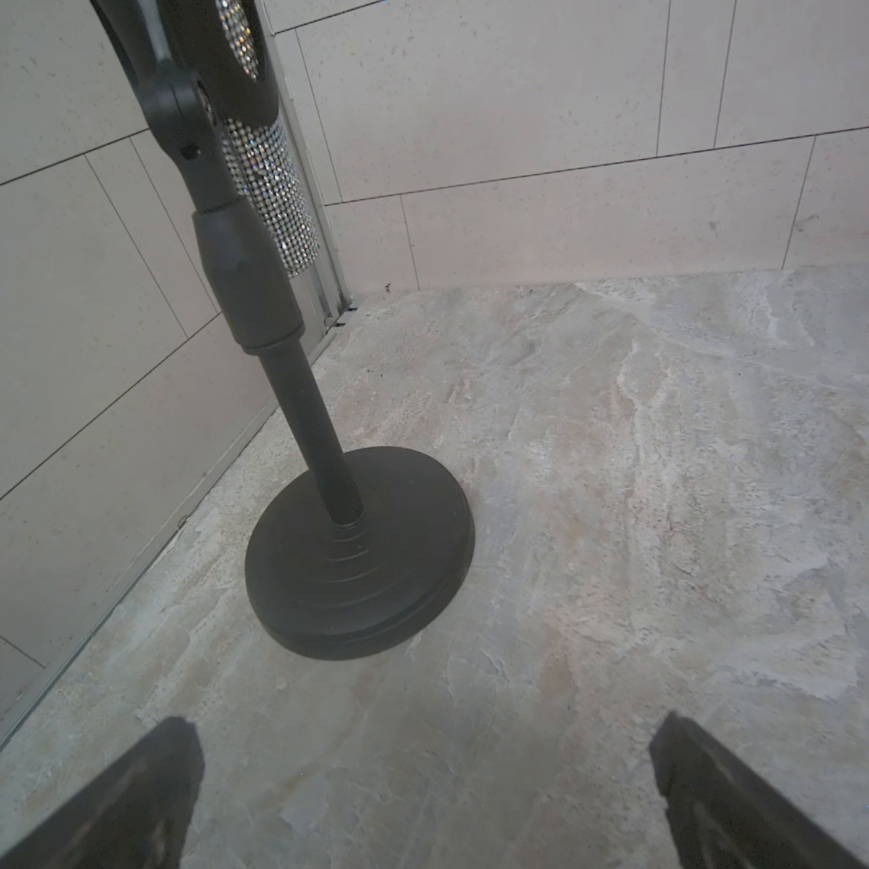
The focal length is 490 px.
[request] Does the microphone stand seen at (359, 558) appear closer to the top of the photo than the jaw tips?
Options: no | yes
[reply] yes
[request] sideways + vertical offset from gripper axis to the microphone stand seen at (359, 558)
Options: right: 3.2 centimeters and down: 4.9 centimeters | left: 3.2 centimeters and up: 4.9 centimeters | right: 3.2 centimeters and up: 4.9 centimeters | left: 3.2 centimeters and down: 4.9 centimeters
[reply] left: 3.2 centimeters and down: 4.9 centimeters
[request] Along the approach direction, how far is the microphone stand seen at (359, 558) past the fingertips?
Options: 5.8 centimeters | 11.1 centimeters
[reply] 11.1 centimeters
